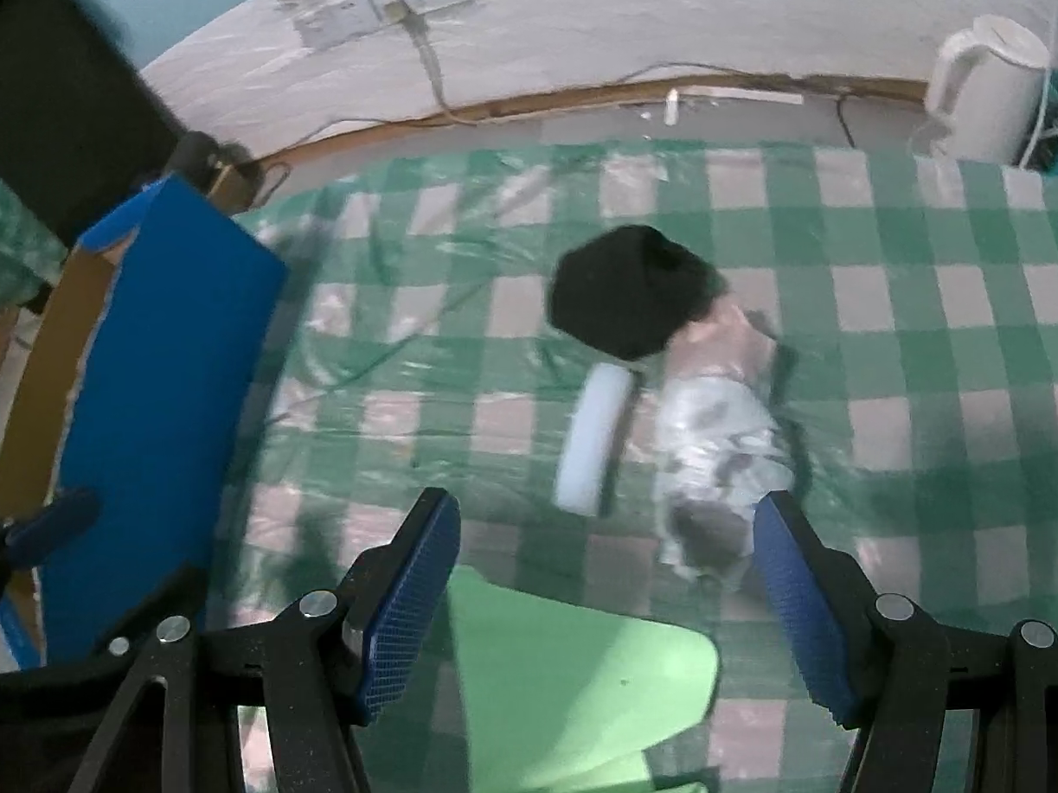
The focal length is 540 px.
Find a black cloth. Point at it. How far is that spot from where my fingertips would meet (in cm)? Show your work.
Where the fingertips would meet: pixel (609, 511), depth ≈ 12.9 cm
Black cloth: pixel (625, 290), depth ≈ 22.1 cm
Ahead = object depth - fingertip depth = 22.1 - 12.9 = 9.2 cm
Right of the fingertips ≈ 0.7 cm
Down from the fingertips ≈ -6.7 cm
Straight-line distance = √(ahead² + right² + down²) = √(9.2² + 0.7² + (-6.7)²) = 11.4 cm
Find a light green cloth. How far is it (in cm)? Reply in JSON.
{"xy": [567, 688], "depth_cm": 19.2}
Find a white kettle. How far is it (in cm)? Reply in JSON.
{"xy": [990, 67], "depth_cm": 46.5}
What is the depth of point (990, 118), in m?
0.527
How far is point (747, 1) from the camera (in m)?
0.635
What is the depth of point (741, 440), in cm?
19.1
